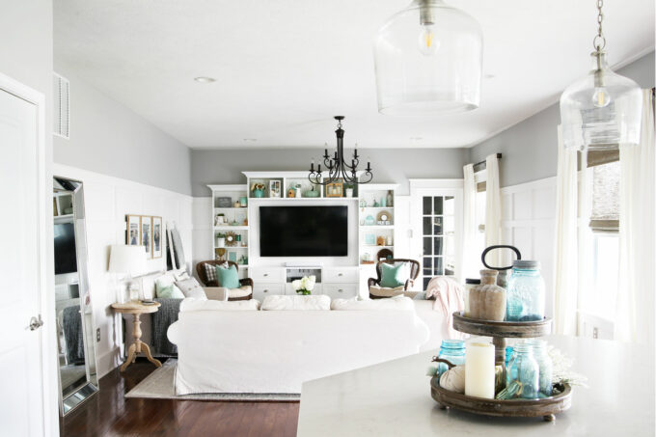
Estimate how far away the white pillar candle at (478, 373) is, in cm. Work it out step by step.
Endpoints: (480, 341), (480, 398)
Real span ≈ 15.5 cm
Span in the image = 398 - 341 = 57 px
Focal length ≈ 500 px
Distance = focal length × real span / span in the image = 500 × 15.5 / 57 = 136.0 cm
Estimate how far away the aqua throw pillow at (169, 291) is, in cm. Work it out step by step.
Endpoints: (155, 293), (183, 294)
Real span ≈ 31.5 cm
Span in the image = √((183 - 155)² + (294 - 293)²) = 28 px
Distance = focal length × real span / span in the image = 500 × 31.5 / 28 = 562.5 cm
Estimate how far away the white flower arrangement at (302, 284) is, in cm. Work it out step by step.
Endpoints: (291, 284), (315, 284)
Real span ≈ 29.2 cm
Span in the image = 315 - 291 = 24 px
Distance = focal length × real span / span in the image = 500 × 29.2 / 24 = 608.3 cm
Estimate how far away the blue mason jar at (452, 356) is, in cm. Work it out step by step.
Endpoints: (442, 340), (442, 374)
Real span ≈ 10.5 cm
Span in the image = 374 - 340 = 34 px
Distance = focal length × real span / span in the image = 500 × 10.5 / 34 = 154.4 cm
